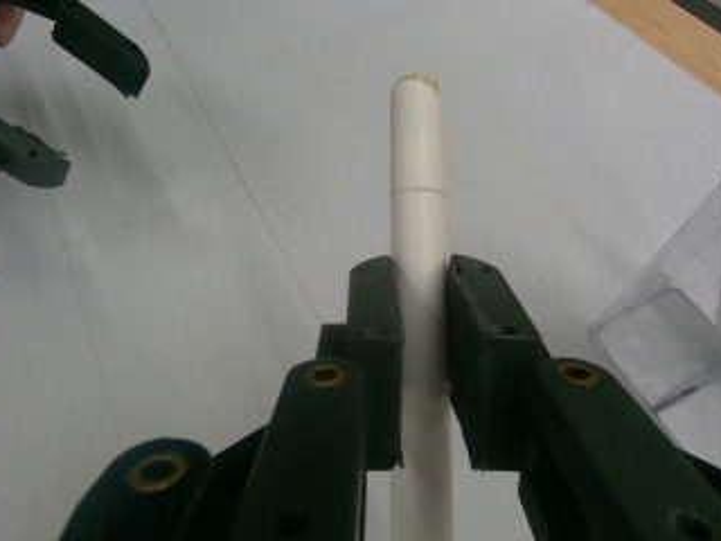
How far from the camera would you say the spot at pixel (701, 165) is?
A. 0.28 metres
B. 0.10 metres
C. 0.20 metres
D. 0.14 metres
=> A
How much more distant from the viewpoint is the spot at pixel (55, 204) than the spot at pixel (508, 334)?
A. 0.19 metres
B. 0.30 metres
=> A
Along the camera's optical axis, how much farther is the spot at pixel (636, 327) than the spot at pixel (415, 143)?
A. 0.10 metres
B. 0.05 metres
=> A
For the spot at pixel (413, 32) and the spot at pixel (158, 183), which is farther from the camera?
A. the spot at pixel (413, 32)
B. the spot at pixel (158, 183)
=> A
